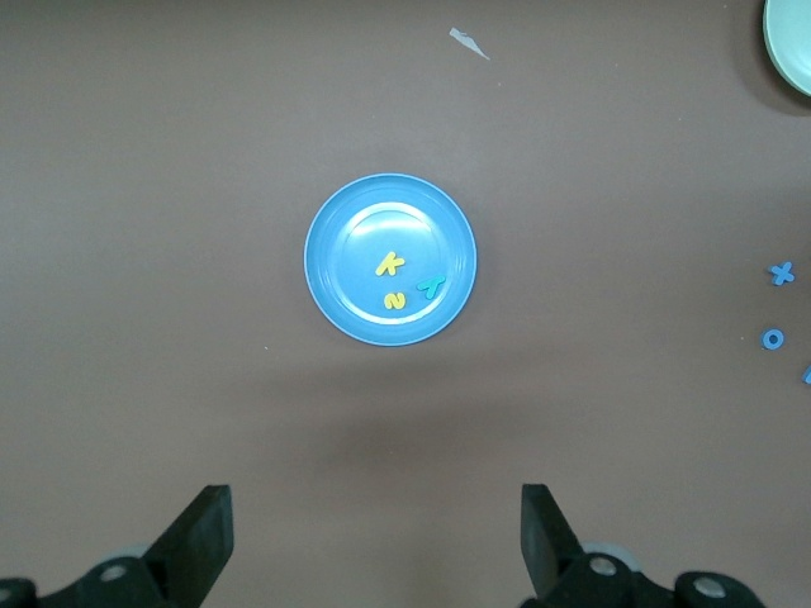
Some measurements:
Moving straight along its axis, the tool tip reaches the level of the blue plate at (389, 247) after 0.423 m.
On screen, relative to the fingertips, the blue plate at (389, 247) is higher.
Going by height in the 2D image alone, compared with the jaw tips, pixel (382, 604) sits lower.
